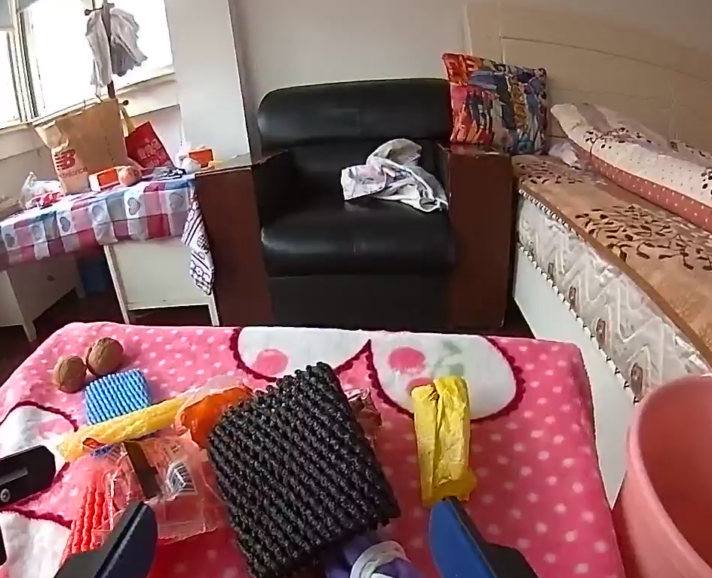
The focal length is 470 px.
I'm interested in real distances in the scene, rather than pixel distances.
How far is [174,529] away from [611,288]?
0.763 metres

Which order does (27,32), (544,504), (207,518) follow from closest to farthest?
(207,518) → (544,504) → (27,32)

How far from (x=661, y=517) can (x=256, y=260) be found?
4.284 feet

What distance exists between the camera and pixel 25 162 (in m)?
1.939

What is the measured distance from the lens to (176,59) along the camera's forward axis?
1746 mm

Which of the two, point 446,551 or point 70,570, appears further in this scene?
point 446,551

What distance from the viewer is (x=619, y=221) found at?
2.563 ft

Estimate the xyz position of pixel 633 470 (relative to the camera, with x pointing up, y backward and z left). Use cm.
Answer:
(-8.9, -20.8, -15.6)

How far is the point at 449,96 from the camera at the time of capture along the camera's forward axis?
1.635 meters

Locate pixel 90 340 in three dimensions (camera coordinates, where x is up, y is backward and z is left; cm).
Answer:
(-4.4, -42.2, 27.2)

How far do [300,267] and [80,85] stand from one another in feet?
5.838

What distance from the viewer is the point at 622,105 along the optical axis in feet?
5.265

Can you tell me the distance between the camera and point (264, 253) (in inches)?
53.47

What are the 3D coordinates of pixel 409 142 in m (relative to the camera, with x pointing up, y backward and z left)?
(0.524, -1.585, -0.194)

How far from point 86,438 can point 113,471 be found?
0.028m

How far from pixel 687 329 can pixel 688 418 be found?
0.846 ft

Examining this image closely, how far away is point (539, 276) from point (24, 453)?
1176 mm

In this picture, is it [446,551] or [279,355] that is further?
[279,355]

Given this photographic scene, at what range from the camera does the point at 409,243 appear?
1.314 metres

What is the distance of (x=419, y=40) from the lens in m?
1.729

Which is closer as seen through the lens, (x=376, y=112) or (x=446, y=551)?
(x=446, y=551)

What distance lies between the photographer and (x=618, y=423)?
0.667 metres

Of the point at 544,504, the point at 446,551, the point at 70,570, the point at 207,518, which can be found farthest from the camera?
the point at 544,504
